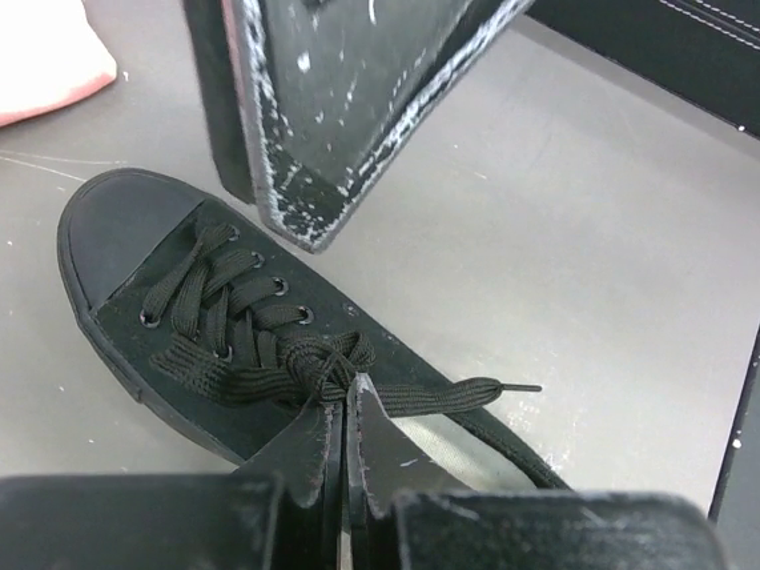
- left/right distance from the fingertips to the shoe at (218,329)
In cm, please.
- left 4.7cm
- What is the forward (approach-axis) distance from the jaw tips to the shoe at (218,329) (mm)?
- 40mm
